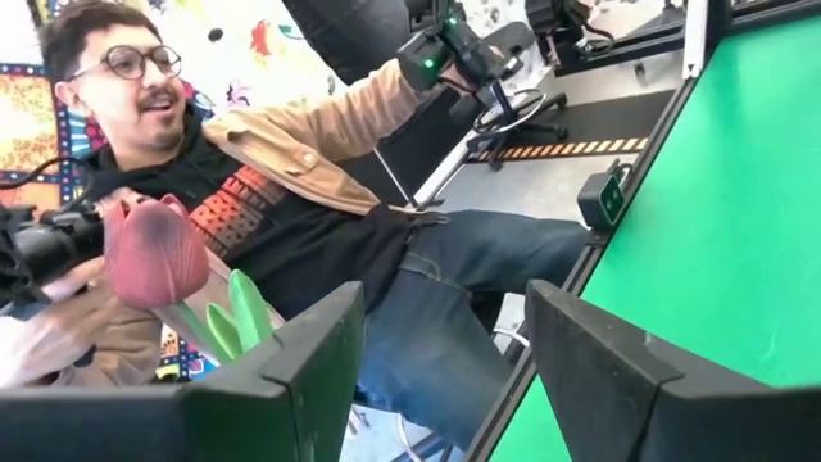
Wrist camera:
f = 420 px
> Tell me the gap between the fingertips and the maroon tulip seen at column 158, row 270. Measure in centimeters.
12.2 cm
